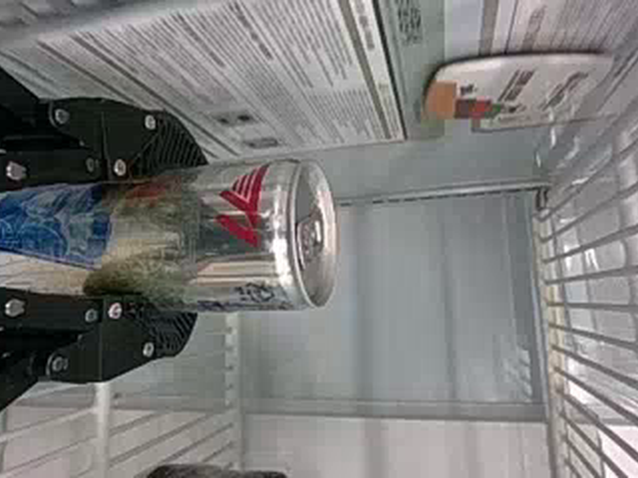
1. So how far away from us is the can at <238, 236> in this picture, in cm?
about 13.2 centimeters
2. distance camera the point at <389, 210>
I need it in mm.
about 398 millimeters
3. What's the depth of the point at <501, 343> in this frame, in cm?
about 36.2 centimeters
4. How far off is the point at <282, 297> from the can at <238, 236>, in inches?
about 0.9 inches
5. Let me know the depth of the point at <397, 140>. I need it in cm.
about 24.6 centimeters
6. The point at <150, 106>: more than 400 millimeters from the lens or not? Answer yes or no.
no
